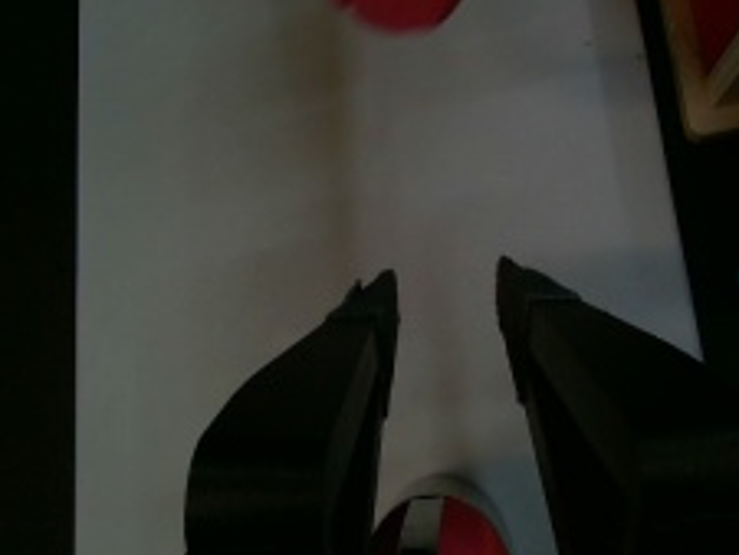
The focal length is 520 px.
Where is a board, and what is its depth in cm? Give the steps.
Location: (395, 142)
Opposite edges: (80, 233), (678, 233)
Apparent span = 678 - 80 = 598 px
Physical span: about 26.5 cm
Depth = focal length * physical span / apparent span = 520 * 26.5 / 598 = 23.0 cm
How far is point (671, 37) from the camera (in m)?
0.21
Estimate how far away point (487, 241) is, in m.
0.21
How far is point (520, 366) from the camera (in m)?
0.13
